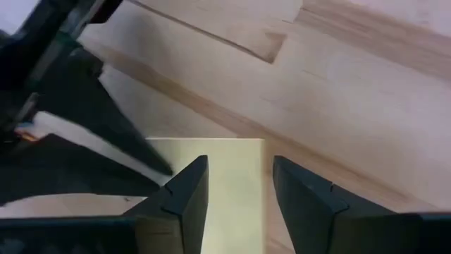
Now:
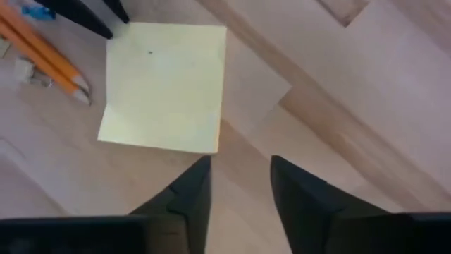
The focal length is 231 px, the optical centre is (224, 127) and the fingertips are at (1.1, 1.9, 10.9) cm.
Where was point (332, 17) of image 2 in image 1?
[255, 58]
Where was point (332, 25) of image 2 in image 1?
[258, 65]
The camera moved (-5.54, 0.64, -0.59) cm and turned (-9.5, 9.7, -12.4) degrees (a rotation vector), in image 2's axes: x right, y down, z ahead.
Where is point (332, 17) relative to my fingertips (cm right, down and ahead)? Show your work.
Same point in image 1: (255, 58)
Lens distortion: small
Without the rotation = (255, 58) rotated by (9.5, -9.7, 12.4) degrees = (236, 20)
Disparity in x = 236 − 332 = -96 px
Pixels from centre = 236 − 224 = 12 px
Depth = (focal length × move right − pixels from centre × move ahead) ÷ disparity = (231 × (-5.54) − 12 × (-0.59)) ÷ (-96) = (-1279.74 − (-7.08)) ÷ (-96) = -1272.66 ÷ (-96) = 13.3 cm
Right of the camera = (x − centre x) × depth ÷ focal length = (332 − 224) × 13.3 ÷ 231 = 6.2 cm
Down from the camera = (y − centre y) × depth ÷ focal length = (17 − 127) × 13.3 ÷ 231 = -6.3 cm
Offset = (right, down, depth) − fingertips = (6.2, -6.3, 13.3) − (1.1, 1.9, 10.9) = (5.1, -8.2, 2.4) cm
Would the fingertips close on that exact spot? no
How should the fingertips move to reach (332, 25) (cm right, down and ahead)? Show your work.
Same point in image 1: (258, 65)
Lens distortion: small
Without the rotation = (258, 65) rotated by (9.5, -9.7, 12.4) degrees = (237, 28)
Disparity in x = 237 − 332 = -95 px
Pixels from centre = 237 − 224 = 13 px
Depth = (focal length × move right − pixels from centre × move ahead) ÷ disparity = (231 × (-5.54) − 13 × (-0.59)) ÷ (-95) = (-1279.74 − (-7.67)) ÷ (-95) = -1272.07 ÷ (-95) = 13.4 cm
Right of the camera ≈ 6.4 cm
Down from the camera ≈ -6.0 cm
Offset = (right, down, depth) − fingertips = (6.4, -6.0, 13.4) − (1.1, 1.9, 10.9) = (5.3, -7.9, 2.5) cm
Would the fingertips close on that exact spot? no
